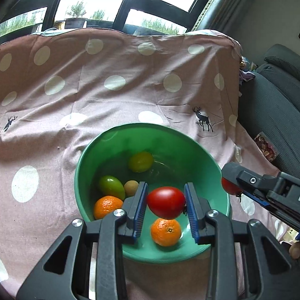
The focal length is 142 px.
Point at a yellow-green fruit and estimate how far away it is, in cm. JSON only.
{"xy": [141, 162], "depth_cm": 23.3}
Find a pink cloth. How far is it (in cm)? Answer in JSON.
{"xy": [121, 101], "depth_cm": 36.7}
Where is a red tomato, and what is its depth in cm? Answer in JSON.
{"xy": [166, 202], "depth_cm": 9.9}
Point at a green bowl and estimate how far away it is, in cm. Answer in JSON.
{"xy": [203, 159], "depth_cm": 23.1}
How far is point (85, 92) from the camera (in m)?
0.323
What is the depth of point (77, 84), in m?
0.312
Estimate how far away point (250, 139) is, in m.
0.506
